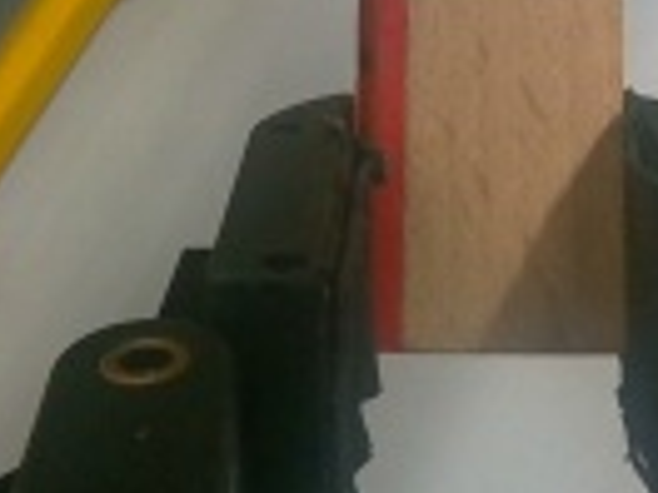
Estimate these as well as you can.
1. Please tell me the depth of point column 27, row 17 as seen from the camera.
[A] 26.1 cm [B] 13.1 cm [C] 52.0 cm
A
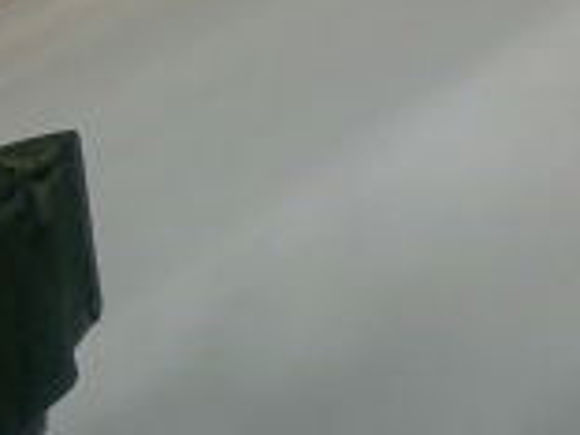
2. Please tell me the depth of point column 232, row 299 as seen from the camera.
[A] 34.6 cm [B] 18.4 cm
B
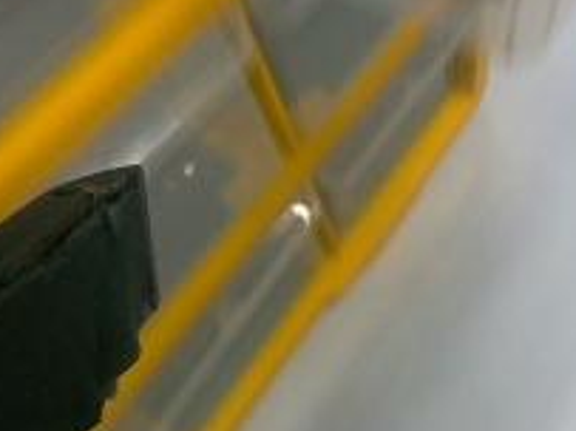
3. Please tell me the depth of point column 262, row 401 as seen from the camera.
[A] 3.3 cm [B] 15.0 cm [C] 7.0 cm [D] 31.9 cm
D
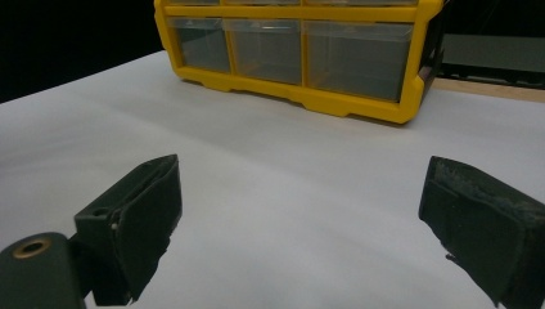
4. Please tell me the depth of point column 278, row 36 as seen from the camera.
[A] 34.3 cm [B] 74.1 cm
A
